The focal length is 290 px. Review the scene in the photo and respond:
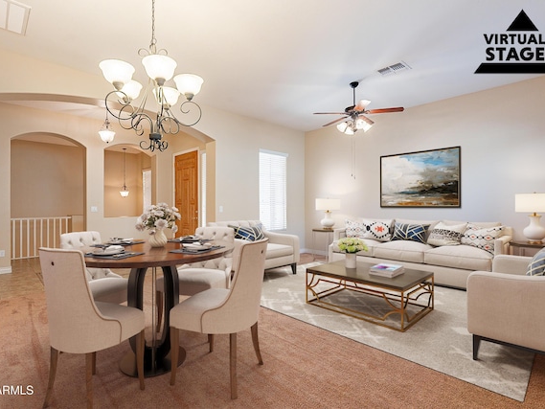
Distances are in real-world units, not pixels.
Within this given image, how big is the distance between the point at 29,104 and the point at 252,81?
409 centimetres

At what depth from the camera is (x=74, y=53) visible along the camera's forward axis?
3326mm

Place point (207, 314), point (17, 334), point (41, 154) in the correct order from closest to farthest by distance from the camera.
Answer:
point (207, 314)
point (17, 334)
point (41, 154)

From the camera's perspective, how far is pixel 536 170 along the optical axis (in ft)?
13.8

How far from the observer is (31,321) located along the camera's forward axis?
117 inches

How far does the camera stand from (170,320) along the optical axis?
1902mm

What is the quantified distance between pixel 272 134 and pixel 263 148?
1.43ft

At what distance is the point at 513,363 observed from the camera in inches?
84.9

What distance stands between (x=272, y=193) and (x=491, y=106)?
415cm

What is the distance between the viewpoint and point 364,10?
268cm

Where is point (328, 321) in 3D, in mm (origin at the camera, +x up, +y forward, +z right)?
(-1166, 2945, 553)

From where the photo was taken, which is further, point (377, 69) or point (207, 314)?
point (377, 69)

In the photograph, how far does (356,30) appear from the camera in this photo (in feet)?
9.81

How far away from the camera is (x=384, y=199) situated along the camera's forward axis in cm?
575

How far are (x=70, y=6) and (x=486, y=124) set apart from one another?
18.1 feet

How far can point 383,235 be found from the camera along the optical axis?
5.20m

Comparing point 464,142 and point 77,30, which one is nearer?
point 77,30

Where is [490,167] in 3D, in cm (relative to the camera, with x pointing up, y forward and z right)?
(58, 460, 339)

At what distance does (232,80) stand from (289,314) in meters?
3.21

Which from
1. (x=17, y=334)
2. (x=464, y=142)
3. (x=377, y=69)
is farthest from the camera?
(x=464, y=142)

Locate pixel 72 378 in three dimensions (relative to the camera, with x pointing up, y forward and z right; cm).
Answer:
(-118, 198, -135)

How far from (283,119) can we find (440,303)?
431 cm

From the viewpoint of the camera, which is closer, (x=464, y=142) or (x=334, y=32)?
(x=334, y=32)
